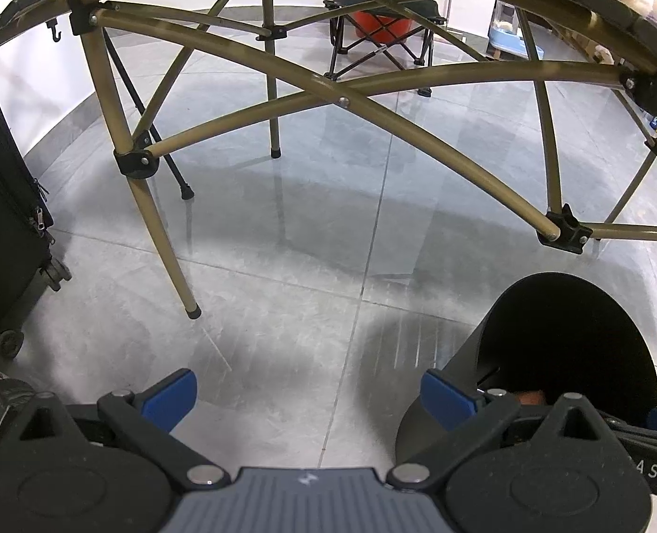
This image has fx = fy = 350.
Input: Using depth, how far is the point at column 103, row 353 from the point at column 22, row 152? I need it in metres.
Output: The point at column 103, row 353 and the point at column 22, row 152 are 0.708 m apart.
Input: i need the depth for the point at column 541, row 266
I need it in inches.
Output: The range from the camera to the point at column 541, row 266 is 24.6 in.
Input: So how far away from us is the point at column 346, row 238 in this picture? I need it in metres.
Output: In this image, the depth of the point at column 346, row 238 is roughly 0.632 m.
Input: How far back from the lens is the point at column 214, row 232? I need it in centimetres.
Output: The point at column 214, row 232 appears at a camera distance of 62.8 cm.
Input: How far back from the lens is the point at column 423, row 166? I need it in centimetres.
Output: In camera coordinates, the point at column 423, row 166 has a depth of 77.7 cm.
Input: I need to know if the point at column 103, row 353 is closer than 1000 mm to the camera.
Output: Yes.
